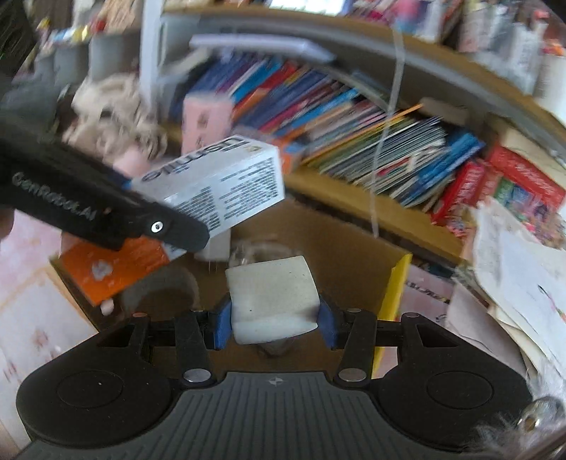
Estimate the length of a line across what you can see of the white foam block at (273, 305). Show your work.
Actual span ≈ 4.2 cm
Opposite edges: (267, 261), (279, 339)
Span in pixels = √((279 − 267)² + (339 − 261)²) = 79 px
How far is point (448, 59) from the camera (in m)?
0.225
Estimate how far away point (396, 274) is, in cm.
21.9
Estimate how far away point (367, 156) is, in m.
0.426
